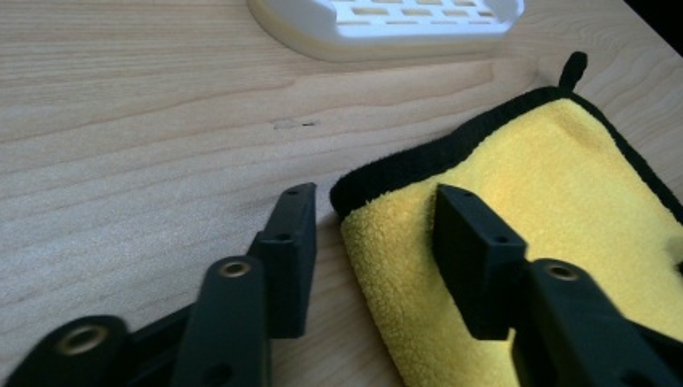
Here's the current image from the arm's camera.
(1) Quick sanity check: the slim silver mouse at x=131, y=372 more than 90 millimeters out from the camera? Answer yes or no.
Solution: This photo doesn't show any slim silver mouse.
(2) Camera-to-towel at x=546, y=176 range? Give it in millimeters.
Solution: The depth is 159 millimeters.
